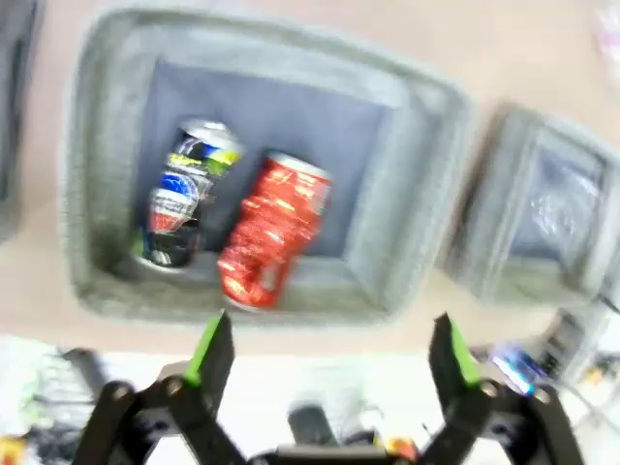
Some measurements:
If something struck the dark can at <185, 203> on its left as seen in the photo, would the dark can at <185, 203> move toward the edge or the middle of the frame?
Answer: The middle
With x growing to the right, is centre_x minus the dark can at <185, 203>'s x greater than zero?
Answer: Yes
